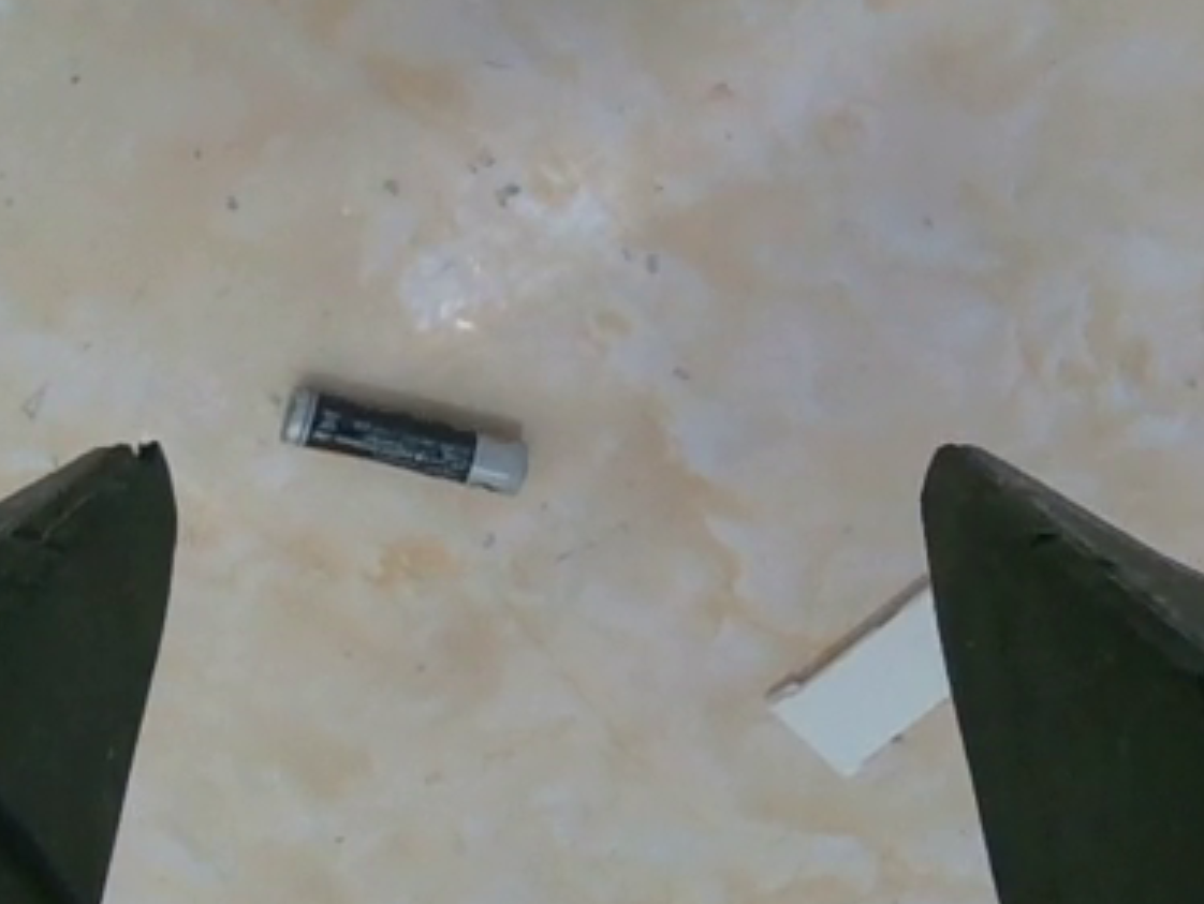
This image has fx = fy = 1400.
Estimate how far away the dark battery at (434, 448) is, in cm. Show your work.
Real span ≈ 4.3 cm
Edge pixels: (289, 412), (526, 472)
Span in the image = √((526 − 289)² + (472 − 412)²) = 244 px
Depth = focal length × real span ÷ span in the image = 1400 × 4.3 ÷ 244 = 24.7 cm
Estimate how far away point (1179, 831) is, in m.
0.086
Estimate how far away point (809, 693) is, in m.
0.278
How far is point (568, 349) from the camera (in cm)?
24.6
